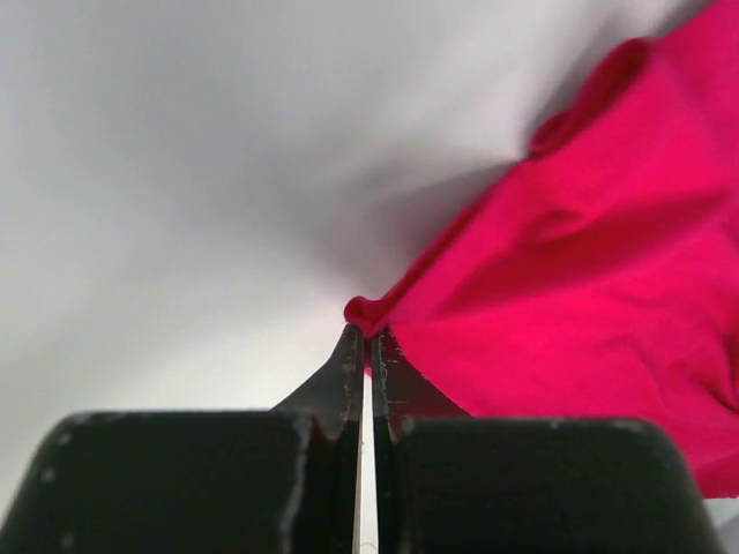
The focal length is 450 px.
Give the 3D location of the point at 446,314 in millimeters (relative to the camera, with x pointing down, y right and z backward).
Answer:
(14, 29, -178)

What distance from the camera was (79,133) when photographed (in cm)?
11.5

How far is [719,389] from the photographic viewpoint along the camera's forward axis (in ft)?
0.99

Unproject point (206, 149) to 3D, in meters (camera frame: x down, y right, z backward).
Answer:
(-0.037, -0.048, -0.128)

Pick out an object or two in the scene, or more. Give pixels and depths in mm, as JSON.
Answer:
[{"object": "red cloth", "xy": [577, 266], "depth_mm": 183}]

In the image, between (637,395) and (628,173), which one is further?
(637,395)

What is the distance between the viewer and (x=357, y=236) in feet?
0.53

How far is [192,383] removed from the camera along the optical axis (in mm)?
170

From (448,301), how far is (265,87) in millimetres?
101

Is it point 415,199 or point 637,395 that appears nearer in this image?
point 415,199

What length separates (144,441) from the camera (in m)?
0.03

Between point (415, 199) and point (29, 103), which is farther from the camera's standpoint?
point (415, 199)

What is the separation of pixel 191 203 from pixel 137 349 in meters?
0.06

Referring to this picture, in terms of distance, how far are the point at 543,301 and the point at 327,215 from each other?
9.8 cm

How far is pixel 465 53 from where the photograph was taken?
140 mm

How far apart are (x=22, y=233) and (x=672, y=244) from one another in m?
0.23

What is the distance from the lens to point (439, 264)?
0.17 metres

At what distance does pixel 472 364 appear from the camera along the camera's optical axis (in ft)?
0.67
